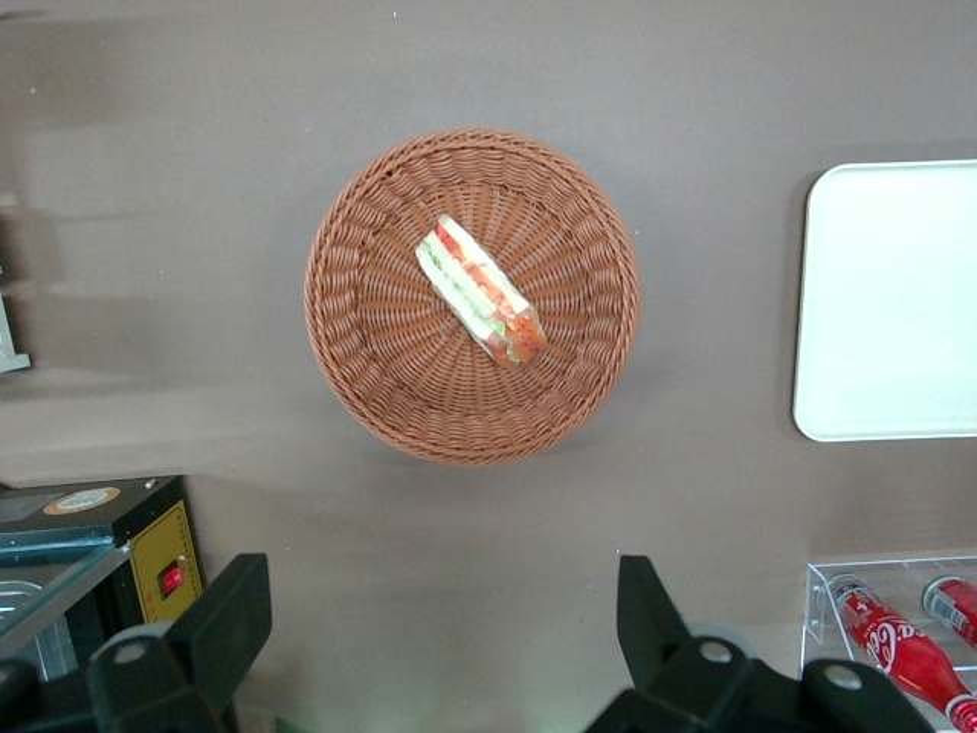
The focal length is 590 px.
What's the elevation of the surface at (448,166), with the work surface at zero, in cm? It's 3.0 cm up.
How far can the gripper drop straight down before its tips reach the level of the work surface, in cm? The tips are 42.7 cm up.
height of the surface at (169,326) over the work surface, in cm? Its height is 0.0 cm.
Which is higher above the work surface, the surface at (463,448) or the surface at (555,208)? It's the surface at (463,448).
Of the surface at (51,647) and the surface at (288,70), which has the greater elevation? It's the surface at (51,647).
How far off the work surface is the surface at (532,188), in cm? It's 1.9 cm up.
